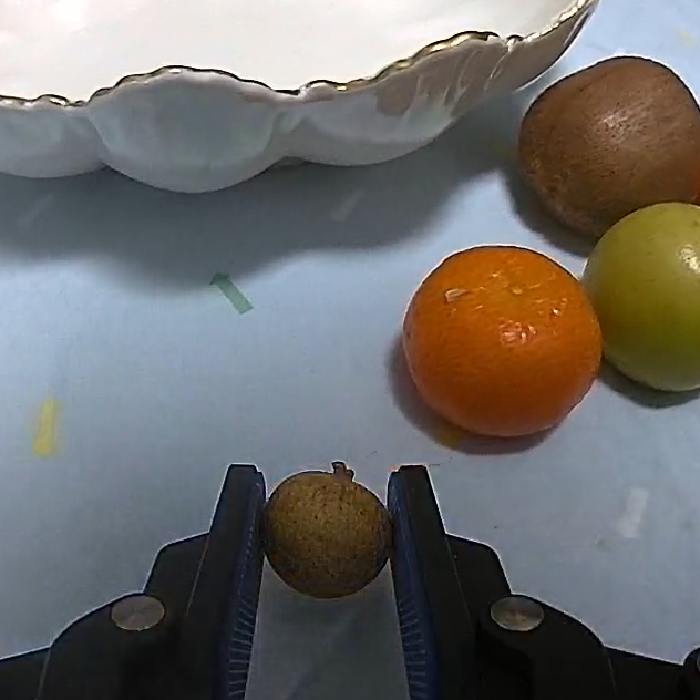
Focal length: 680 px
Q1. If I exchange the positions of the small yellow-brown round fruit located at <323, 522> and the kiwi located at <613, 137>, which way does the kiwi travel in this photo, right or left?
A1. left

Q2. If a vertical line swept across the image from right to left, which would it hit last: the small yellow-brown round fruit located at <323, 522> or the kiwi?
A2. the small yellow-brown round fruit

Q3. Mirror this picture across its horizontal midline: is the white scalloped bowl located at <213, 2> now left or right of centre?
A3. left

Q4. Would the white scalloped bowl located at <213, 2> appear on the left or right if this photo were shown mirrored?
A4. right

Q5. Suppose a laser rangefinder on the camera measures both. Which reflection returns later, the kiwi or the small yellow-brown round fruit located at <323, 522>?
A5. the kiwi

